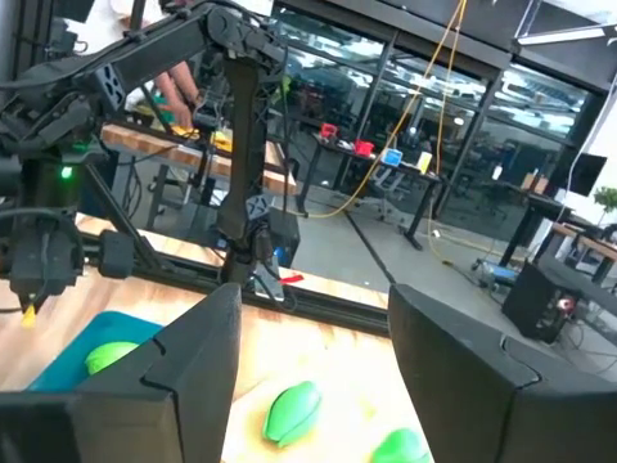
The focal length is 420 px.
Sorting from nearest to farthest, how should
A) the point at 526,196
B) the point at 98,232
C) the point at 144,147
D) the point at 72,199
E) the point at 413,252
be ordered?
the point at 72,199, the point at 98,232, the point at 144,147, the point at 526,196, the point at 413,252

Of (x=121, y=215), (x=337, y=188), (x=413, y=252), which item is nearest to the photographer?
(x=121, y=215)

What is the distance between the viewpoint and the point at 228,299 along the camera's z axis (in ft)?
0.304

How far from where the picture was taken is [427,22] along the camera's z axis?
423.1 cm

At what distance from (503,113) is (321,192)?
216.0 cm

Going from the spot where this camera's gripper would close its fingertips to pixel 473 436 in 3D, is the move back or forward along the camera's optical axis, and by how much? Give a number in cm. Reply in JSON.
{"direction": "back", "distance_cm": 3.7}

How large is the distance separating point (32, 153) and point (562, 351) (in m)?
3.711

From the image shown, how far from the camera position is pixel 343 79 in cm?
436.1

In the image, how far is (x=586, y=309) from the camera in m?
3.356

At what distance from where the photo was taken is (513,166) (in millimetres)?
4849

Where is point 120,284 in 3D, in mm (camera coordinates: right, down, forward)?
(-285, 81, 619)

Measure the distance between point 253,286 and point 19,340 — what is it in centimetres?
34.2

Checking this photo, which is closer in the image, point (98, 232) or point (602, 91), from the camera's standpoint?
point (98, 232)

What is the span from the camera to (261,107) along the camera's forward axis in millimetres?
551

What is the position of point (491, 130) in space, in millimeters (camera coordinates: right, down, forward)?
(2019, -1116, 4725)

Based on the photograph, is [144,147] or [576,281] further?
[576,281]

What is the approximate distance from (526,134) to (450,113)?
0.935 meters

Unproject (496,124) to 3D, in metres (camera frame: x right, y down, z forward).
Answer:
(2.068, -1.183, 4.709)

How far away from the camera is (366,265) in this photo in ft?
11.594

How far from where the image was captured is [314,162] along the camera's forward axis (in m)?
4.611

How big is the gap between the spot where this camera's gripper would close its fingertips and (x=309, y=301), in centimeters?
64.8

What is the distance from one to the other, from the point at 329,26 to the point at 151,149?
3.263 m

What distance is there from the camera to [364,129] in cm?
452.7

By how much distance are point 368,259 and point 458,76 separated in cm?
227.6

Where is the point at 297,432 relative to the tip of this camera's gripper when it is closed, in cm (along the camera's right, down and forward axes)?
(-1.6, 19.0, 32.3)

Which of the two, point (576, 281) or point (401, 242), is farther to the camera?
point (401, 242)

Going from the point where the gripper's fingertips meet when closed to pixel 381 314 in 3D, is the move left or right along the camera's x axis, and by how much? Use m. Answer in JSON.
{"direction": "right", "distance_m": 0.130}
